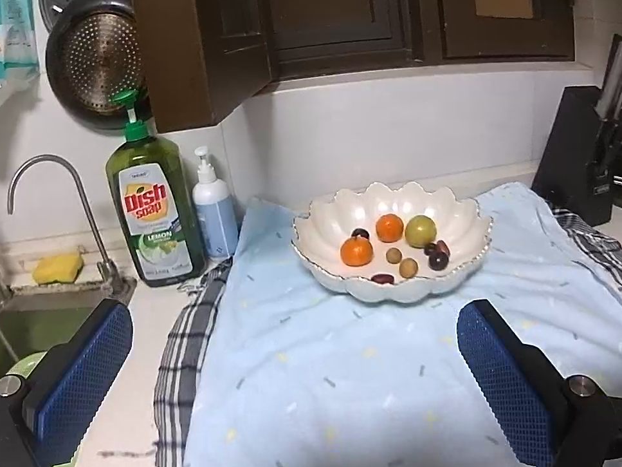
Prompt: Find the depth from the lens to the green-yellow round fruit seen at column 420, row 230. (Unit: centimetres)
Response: 55.6 centimetres

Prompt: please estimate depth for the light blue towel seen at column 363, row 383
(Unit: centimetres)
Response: 36.7 centimetres

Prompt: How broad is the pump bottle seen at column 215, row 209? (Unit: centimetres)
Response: 5.9 centimetres

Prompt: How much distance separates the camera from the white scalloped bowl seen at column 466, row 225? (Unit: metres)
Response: 0.551 metres

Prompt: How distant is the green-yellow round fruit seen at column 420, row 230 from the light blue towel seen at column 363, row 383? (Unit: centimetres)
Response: 26.1 centimetres

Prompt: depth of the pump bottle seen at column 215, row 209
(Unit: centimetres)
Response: 58.7 centimetres

